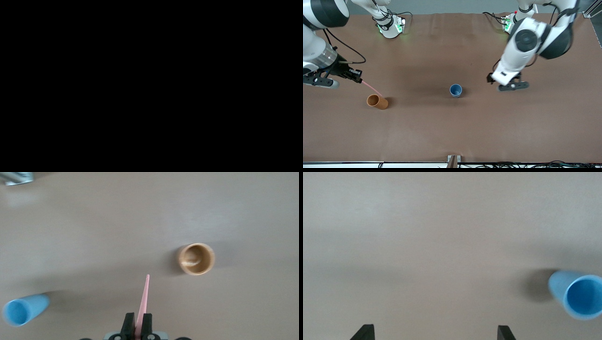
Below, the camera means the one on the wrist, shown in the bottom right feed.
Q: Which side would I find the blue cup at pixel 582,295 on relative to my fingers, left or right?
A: Right.
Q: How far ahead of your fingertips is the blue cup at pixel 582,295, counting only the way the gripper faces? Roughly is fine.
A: 0.25 m.
